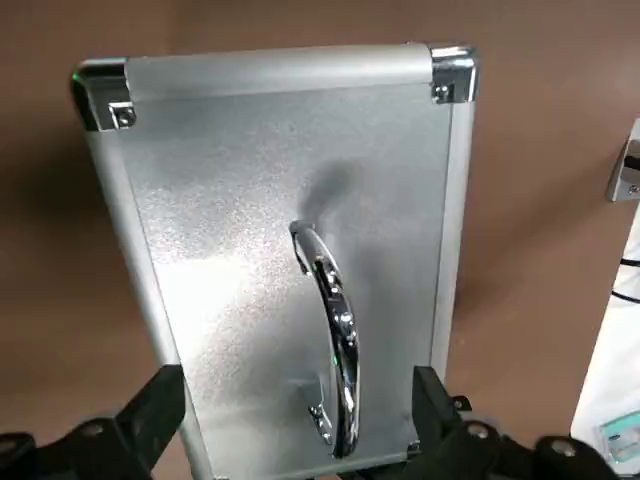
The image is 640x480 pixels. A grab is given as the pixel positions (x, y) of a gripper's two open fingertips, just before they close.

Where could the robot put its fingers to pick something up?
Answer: [[295, 341], [369, 325]]

